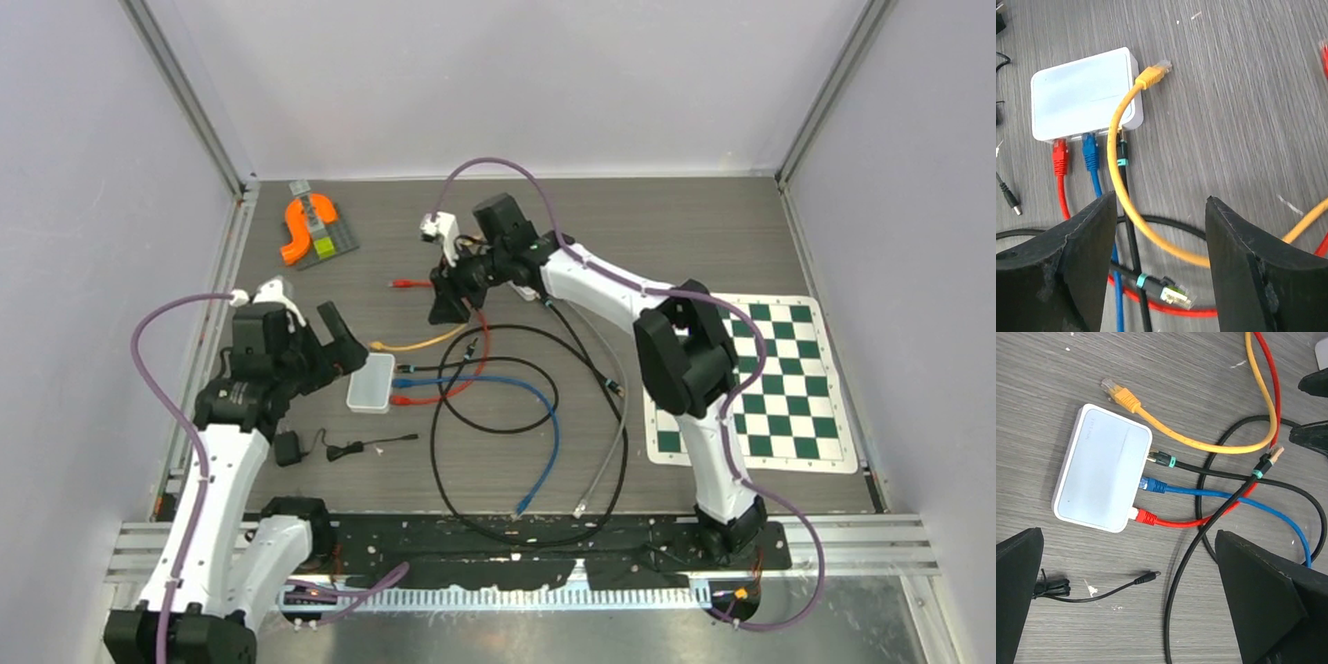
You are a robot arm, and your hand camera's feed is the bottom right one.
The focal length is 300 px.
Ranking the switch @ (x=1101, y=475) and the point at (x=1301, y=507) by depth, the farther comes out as the point at (x=1301, y=507).
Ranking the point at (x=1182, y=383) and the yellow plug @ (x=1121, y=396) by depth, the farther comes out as the point at (x=1182, y=383).
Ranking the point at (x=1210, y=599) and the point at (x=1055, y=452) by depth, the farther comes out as the point at (x=1210, y=599).
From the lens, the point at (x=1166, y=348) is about 0.302 meters away.
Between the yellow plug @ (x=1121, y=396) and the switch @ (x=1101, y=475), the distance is 0.073 meters.
